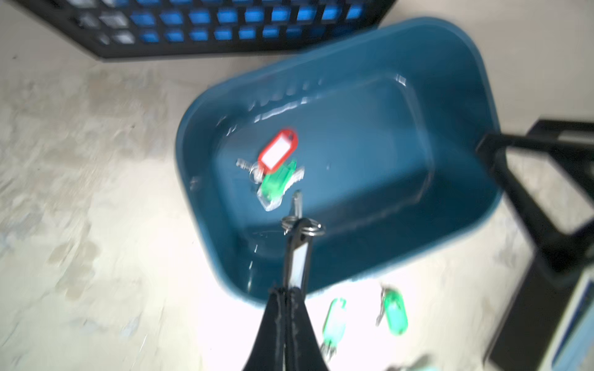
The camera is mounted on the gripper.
### What does the red tag measure across?
2.2 centimeters

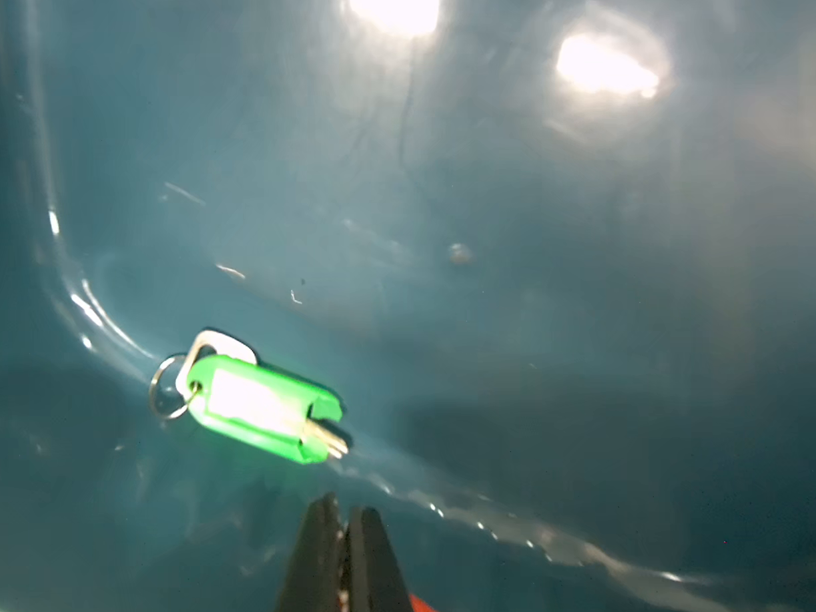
### What does the green-tagged key measure across?
2.0 centimeters

